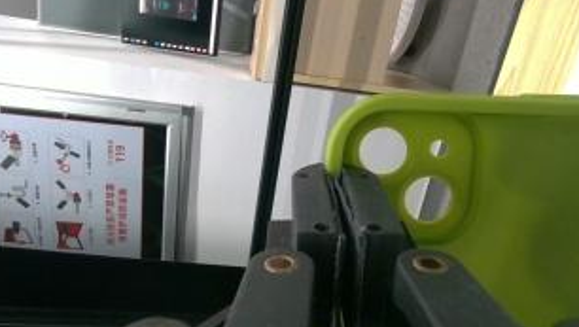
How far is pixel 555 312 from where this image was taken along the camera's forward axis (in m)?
0.098

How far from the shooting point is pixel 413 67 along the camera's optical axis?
5.914ft

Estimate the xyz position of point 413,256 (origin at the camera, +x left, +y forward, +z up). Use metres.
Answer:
(-0.021, 0.069, -0.016)

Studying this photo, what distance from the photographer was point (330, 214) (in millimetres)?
82

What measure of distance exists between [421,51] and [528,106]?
70.90 inches

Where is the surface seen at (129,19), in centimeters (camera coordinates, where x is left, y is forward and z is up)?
(58.9, 152.4, 53.0)

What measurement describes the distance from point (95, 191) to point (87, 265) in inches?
9.79

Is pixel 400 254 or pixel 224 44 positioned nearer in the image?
pixel 400 254

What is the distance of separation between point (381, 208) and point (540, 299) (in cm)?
5.3

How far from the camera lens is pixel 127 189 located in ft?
4.210

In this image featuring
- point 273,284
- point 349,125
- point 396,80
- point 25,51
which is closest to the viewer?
point 273,284

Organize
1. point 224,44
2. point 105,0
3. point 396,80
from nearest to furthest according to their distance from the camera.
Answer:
point 396,80
point 105,0
point 224,44

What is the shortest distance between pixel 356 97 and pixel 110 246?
93.6cm

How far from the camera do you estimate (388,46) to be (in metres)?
1.291

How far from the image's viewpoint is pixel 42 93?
3.785 ft

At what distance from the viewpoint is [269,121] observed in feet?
3.245

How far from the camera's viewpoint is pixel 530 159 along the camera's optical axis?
9.2 centimetres

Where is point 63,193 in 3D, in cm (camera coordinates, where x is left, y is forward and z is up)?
(69.9, 126.2, -9.4)

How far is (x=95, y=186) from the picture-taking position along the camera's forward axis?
126.6 centimetres

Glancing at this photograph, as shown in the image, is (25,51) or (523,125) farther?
(25,51)

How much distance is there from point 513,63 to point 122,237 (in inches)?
50.35

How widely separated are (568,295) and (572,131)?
4.0 centimetres

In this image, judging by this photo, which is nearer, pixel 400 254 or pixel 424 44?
pixel 400 254
